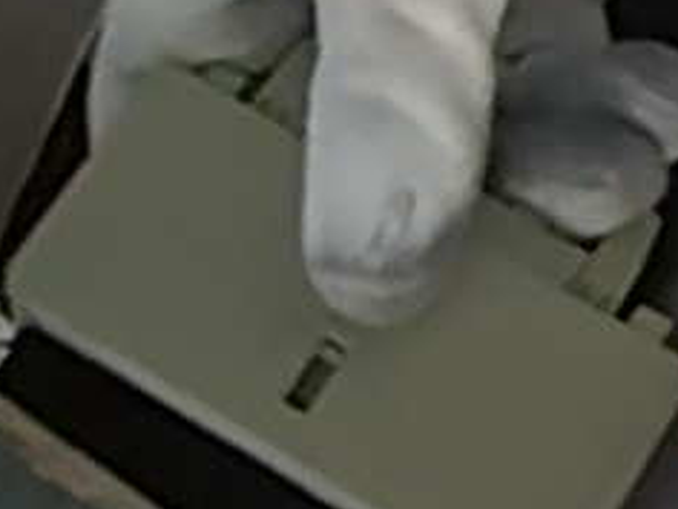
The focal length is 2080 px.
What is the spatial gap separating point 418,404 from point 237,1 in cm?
6.2

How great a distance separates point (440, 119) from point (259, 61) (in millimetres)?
37

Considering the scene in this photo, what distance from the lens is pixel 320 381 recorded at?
0.279 metres

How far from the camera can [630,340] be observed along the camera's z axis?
0.284 metres

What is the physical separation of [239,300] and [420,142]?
0.034m

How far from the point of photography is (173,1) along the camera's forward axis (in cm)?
29.5

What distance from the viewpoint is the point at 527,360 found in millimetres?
284

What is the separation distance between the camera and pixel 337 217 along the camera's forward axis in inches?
10.78

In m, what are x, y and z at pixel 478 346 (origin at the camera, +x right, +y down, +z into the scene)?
(0.019, 0.013, 0.284)

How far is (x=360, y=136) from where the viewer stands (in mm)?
274

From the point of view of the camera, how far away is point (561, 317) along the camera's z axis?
28.5cm

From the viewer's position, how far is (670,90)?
11.07 inches

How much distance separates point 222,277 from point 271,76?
3.1 cm

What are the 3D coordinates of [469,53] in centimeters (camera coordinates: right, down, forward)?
(1.7, -2.6, 27.3)

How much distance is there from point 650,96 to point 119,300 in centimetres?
7.7

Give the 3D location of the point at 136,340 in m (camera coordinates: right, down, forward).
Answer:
(-0.027, 0.011, 0.283)

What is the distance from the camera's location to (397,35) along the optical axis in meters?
0.272
